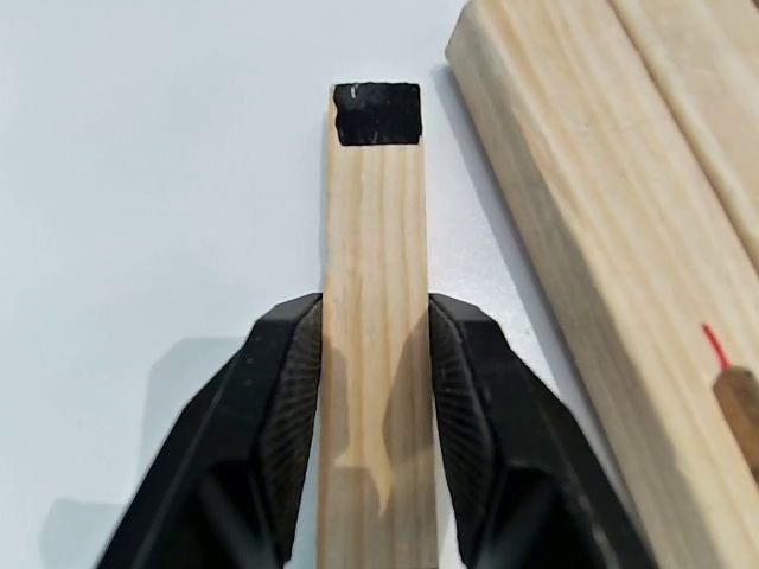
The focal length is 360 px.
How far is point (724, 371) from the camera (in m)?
0.085
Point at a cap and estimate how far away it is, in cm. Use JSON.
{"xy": [376, 114], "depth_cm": 10.5}
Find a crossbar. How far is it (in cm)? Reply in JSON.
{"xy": [374, 236], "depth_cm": 9.8}
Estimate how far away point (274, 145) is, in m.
0.124
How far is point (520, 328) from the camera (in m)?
0.110
